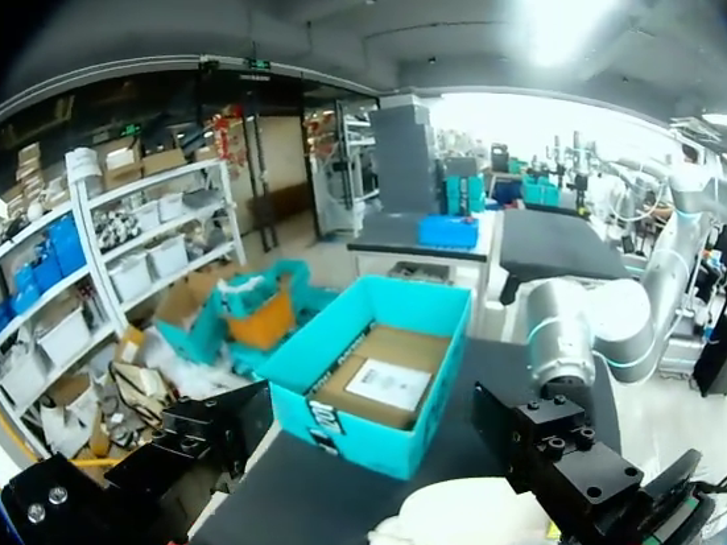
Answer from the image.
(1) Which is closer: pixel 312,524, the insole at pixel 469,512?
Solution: The insole at pixel 469,512.
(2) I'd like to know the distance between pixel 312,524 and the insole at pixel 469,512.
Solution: 0.278 m.
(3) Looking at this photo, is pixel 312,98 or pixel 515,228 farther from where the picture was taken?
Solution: Pixel 312,98.
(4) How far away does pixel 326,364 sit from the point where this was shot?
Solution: 0.600 m.
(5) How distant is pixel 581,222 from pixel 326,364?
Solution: 2.088 m.
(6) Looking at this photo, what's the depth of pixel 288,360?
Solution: 0.500 m.
